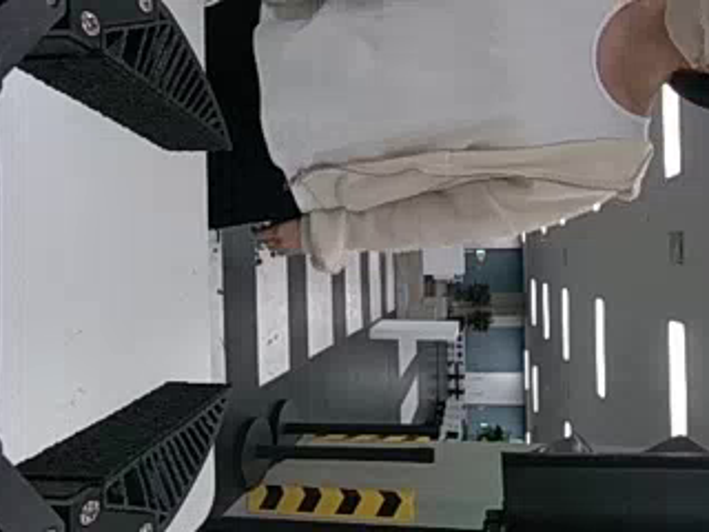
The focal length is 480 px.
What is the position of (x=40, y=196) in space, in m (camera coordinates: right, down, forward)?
(-0.257, -0.058, 0.420)

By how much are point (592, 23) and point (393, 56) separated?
306 mm

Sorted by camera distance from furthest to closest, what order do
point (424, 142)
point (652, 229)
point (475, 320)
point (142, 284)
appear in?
point (475, 320) → point (652, 229) → point (424, 142) → point (142, 284)

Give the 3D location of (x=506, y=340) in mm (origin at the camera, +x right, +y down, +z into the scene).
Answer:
(2942, 1438, 9076)

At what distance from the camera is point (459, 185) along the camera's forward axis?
2.604 feet

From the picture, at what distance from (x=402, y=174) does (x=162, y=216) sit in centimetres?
38.2

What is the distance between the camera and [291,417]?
2.838 metres

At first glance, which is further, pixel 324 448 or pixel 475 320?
pixel 475 320

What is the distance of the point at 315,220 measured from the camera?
2.846 feet

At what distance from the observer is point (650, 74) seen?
68.7 cm

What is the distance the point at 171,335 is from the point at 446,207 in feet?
1.521

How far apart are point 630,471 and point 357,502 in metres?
1.271

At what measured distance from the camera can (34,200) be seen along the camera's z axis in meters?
0.414

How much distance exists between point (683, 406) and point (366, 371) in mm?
2725

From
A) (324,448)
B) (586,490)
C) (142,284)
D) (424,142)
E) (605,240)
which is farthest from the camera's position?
(605,240)

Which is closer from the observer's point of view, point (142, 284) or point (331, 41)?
point (142, 284)

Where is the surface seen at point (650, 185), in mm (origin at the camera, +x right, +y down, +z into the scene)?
(2677, -733, 4101)

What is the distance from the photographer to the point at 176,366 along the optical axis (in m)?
0.585

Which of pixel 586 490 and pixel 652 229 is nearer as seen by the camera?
pixel 586 490

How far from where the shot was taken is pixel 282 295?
2.809 m

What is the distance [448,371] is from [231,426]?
760.3 cm

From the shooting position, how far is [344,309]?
403.1 cm

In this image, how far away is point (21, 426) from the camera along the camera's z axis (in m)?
0.396
